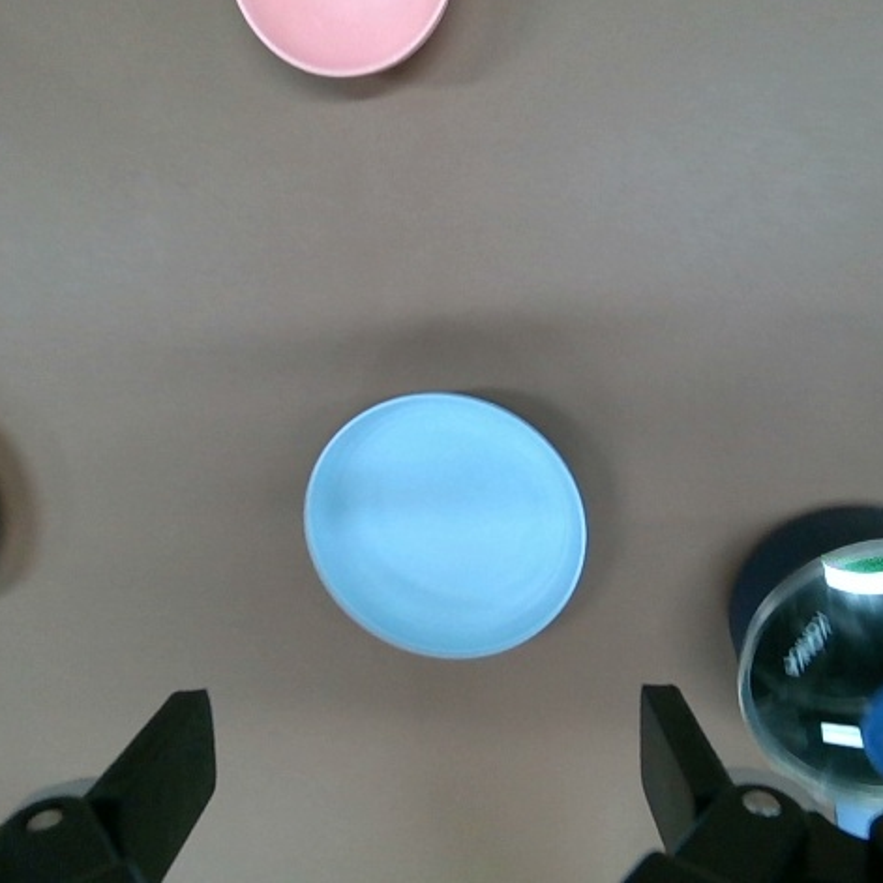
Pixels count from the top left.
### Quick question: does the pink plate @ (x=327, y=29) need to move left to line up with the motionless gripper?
Nope.

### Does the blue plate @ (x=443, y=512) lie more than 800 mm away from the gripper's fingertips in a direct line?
Nope.

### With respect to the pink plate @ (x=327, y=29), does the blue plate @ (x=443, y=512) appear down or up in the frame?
Down.

